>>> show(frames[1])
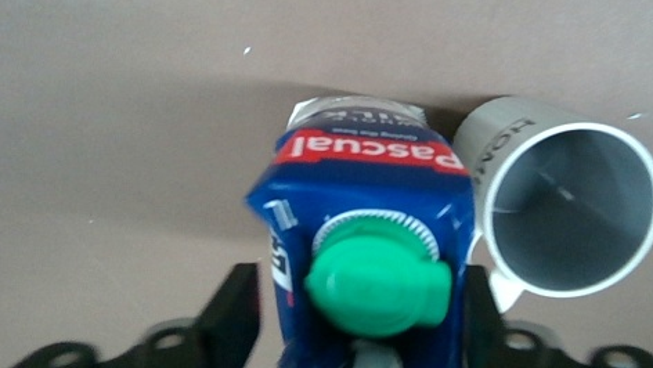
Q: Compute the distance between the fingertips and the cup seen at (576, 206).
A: Roughly 17.7 centimeters.
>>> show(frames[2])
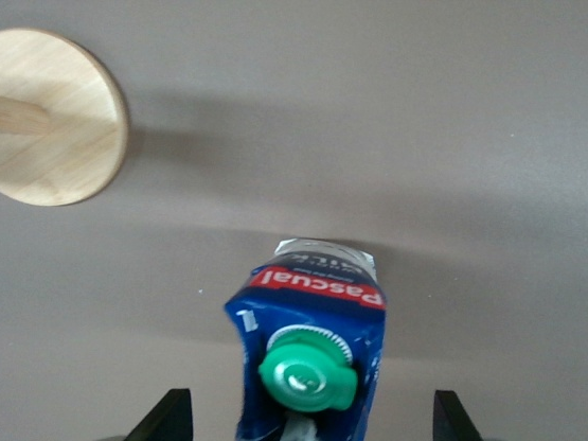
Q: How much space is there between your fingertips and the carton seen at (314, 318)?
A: Roughly 4.3 centimeters.
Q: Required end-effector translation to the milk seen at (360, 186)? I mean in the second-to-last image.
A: Right: 0.2 centimeters, up: 4.4 centimeters and back: 2.2 centimeters.
